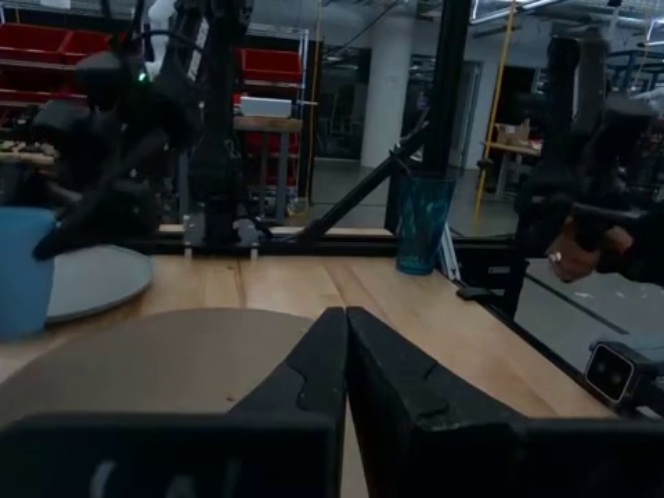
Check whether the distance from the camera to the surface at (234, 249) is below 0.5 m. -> No
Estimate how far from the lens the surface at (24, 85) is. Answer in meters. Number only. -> 3.626
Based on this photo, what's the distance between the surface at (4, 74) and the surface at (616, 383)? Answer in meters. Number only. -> 4.625
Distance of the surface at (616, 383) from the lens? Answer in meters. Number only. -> 0.434
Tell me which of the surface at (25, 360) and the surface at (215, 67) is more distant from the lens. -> surface at (215, 67)
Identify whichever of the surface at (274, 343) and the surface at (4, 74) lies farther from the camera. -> surface at (4, 74)
